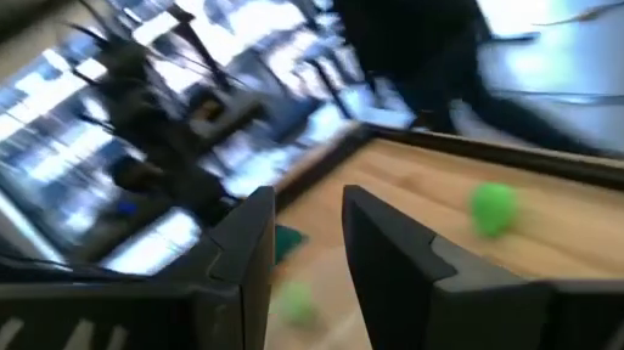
Before I pick it up, is the bright green ball at 296,298 wider than 3 centimetres? True or false?
true
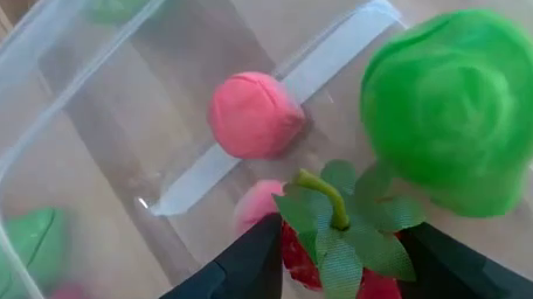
Before I pick it up, is the round pink toy fruit at 256,117 wider than 5 centimetres? True or false?
false
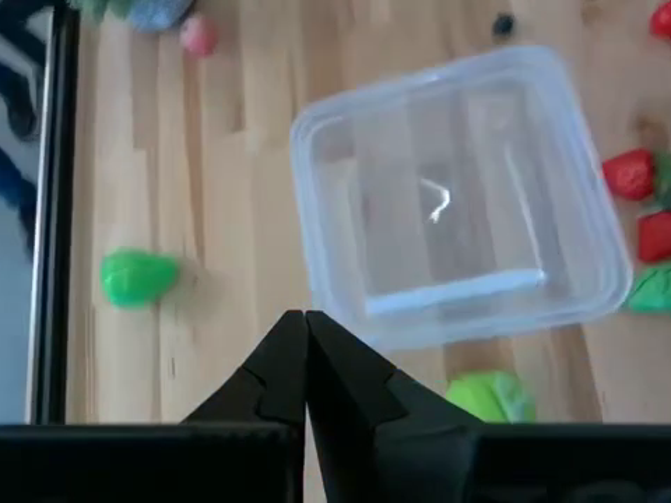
Before I pick it up, is the green ball at 137,273 wider than 3 centimetres? True or false?
true
